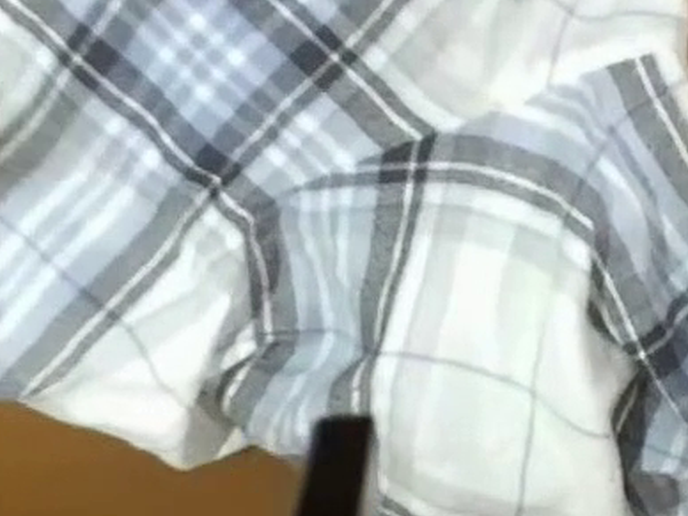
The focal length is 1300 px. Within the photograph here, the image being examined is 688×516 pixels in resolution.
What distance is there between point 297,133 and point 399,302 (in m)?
0.06

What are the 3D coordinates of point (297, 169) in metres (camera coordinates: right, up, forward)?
(-0.013, 0.025, 0.375)

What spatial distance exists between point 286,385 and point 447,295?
0.06 metres

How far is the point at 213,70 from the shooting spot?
1.221 feet

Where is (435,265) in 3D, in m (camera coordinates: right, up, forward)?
(0.026, -0.002, 0.365)

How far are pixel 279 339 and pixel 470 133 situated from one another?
85 mm

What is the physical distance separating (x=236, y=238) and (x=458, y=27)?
0.09 m

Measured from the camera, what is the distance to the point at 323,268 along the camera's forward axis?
38.0 cm

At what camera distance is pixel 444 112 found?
1.207 ft

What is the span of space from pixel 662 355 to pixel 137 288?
0.15 meters

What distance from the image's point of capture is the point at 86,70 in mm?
375

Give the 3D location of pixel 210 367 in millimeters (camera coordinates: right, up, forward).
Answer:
(-40, -34, 399)

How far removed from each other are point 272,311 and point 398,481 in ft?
0.21

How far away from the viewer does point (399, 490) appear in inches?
15.03

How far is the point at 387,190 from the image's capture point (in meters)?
0.37

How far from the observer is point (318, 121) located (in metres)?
0.37

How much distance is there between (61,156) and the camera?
380mm

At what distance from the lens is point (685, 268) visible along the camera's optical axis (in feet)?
1.17
